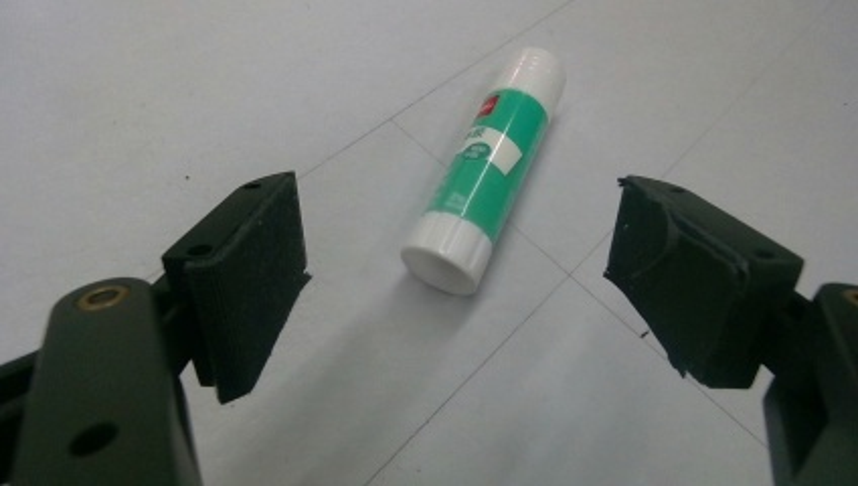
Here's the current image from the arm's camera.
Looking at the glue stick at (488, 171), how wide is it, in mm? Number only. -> 23
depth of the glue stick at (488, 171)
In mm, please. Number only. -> 137
